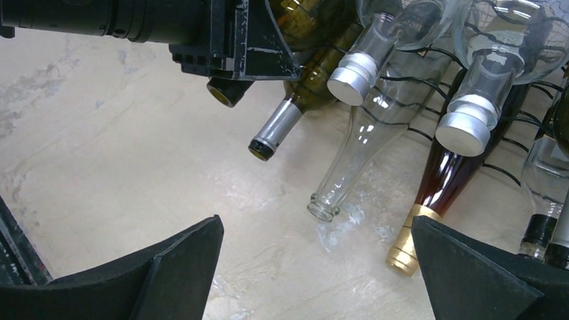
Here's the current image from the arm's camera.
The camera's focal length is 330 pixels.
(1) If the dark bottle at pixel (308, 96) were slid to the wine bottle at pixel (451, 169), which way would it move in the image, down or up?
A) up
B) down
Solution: B) down
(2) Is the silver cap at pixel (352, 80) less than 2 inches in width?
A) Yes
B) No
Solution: A) Yes
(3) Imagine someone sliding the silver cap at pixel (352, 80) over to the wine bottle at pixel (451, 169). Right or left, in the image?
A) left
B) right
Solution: B) right
